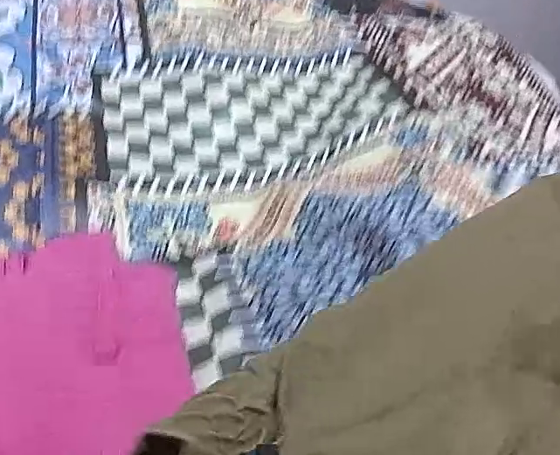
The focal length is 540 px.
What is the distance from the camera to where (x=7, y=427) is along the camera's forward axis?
0.163m

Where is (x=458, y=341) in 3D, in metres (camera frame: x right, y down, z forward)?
(0.060, 0.036, 0.169)

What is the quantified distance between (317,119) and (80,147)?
0.523 ft

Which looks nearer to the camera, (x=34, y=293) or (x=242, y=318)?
(x=34, y=293)

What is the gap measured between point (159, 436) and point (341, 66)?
340 mm

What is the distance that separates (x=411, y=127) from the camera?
0.315 metres

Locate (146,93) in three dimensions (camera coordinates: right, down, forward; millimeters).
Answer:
(-88, -94, 351)

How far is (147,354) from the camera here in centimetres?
20.5

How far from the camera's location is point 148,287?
231mm

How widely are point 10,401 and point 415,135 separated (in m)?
0.252

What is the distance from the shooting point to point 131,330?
21.1cm

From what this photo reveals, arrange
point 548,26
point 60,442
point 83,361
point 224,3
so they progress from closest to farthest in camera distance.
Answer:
1. point 60,442
2. point 83,361
3. point 224,3
4. point 548,26

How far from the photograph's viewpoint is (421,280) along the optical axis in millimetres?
180

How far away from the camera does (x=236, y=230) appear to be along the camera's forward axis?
0.298 metres

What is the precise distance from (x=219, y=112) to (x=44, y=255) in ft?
0.537

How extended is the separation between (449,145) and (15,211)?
241 millimetres

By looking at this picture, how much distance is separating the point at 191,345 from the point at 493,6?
173.2 centimetres

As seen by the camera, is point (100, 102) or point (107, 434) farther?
point (100, 102)

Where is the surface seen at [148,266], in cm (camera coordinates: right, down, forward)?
(-6.1, 1.7, 24.2)

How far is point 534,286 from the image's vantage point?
19.6 cm

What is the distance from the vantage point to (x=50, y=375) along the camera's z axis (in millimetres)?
185

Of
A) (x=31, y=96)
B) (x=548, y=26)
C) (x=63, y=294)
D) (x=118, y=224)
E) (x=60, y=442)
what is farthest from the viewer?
(x=548, y=26)

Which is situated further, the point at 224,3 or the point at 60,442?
the point at 224,3
